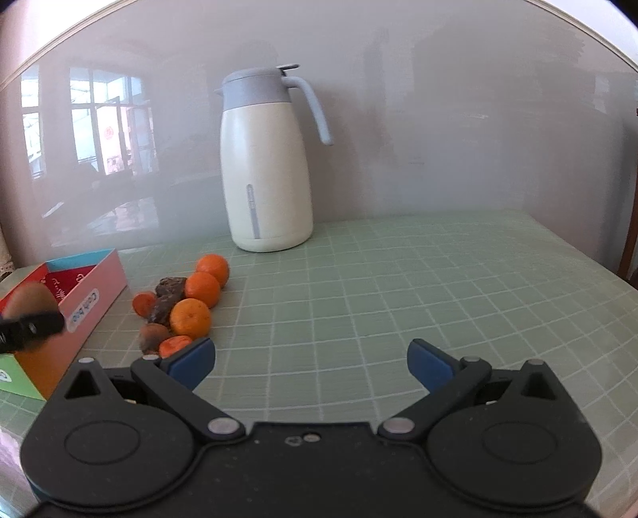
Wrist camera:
- More than 7 inches between the camera and the spot at (555, 265)? (yes/no)
- Yes
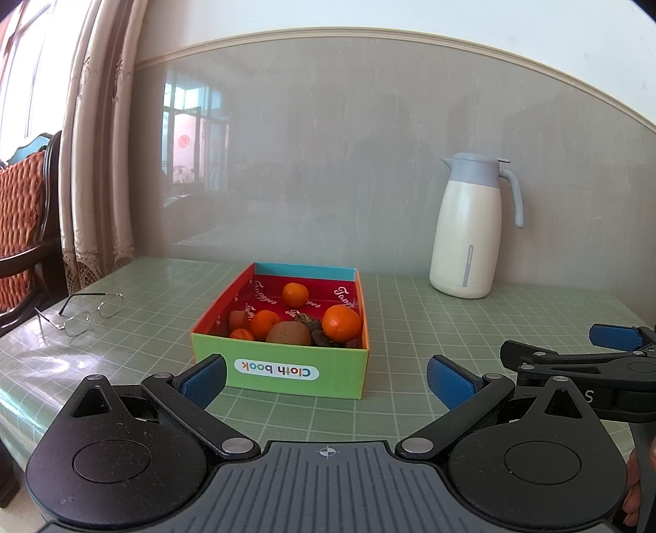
- More than 8 inches between the camera and the spot at (93, 298)? (yes/no)
- Yes
